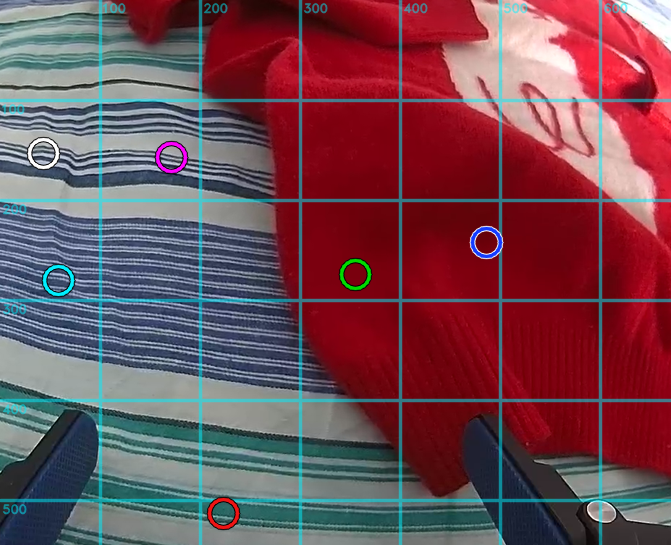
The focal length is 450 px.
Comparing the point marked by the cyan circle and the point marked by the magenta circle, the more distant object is the point marked by the magenta circle.
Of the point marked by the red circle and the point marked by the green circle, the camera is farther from the point marked by the green circle.
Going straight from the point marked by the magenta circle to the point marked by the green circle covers 9.1 cm.
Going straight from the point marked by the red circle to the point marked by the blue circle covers 13.3 cm.
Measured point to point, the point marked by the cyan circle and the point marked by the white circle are 6.7 cm apart.
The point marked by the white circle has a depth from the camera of 16.3 cm.
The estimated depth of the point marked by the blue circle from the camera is 16.6 cm.
